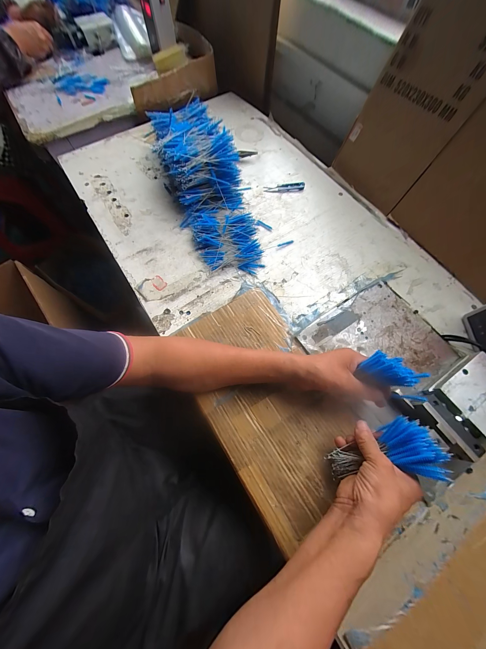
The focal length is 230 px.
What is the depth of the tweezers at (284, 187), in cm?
57.7
